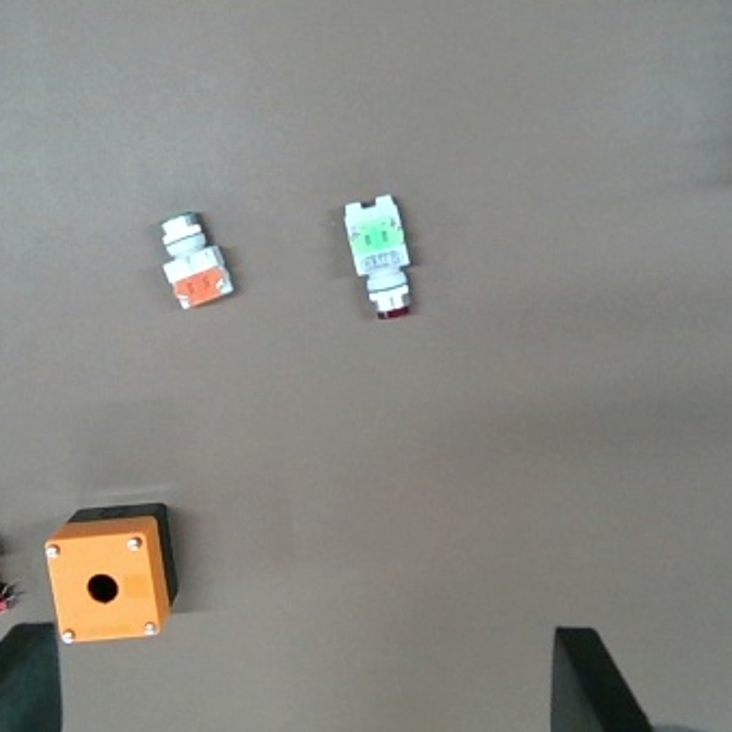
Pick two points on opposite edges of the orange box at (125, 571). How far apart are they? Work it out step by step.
Real size ≈ 8.5 cm
Edges: (51, 579), (173, 567)
Size in the image = √((173 - 51)² + (579 - 567)²) = 123 px
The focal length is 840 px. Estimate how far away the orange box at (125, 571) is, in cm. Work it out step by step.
Distance = focal length × real size / size in the image = 840 × 8.5 / 123 = 58.0 cm
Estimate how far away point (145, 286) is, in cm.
60.8
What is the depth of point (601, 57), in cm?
58.0
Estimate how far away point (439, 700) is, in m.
0.666
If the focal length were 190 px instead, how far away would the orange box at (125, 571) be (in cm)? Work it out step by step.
Distance = focal length × real size / size in the image = 190 × 8.5 / 123 = 13.1 cm
